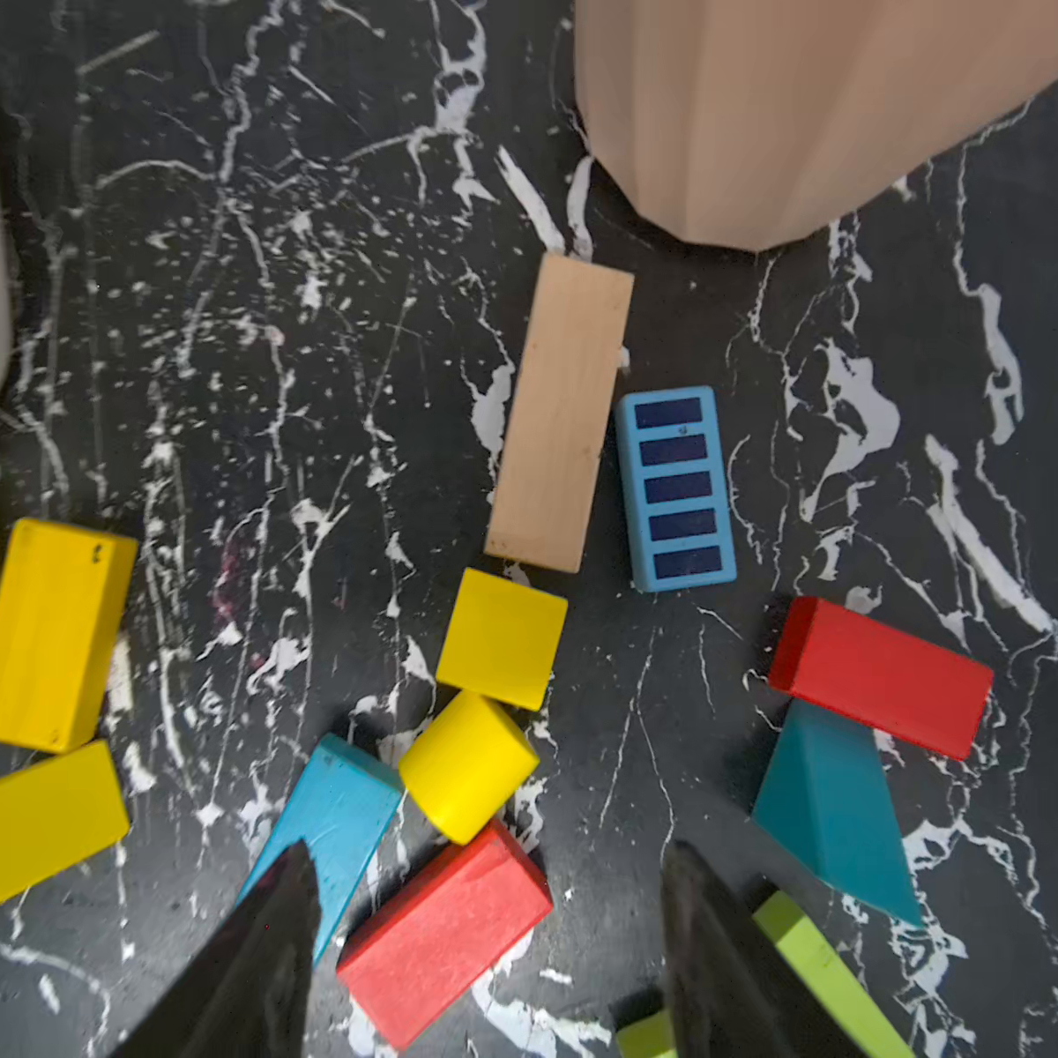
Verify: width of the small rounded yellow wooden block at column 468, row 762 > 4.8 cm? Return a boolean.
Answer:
false
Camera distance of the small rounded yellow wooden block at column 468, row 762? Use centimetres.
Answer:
16.4
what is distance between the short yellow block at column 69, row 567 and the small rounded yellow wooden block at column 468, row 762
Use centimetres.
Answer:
12.7
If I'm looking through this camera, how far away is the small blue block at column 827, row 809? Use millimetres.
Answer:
170
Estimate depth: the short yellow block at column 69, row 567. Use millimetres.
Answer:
173
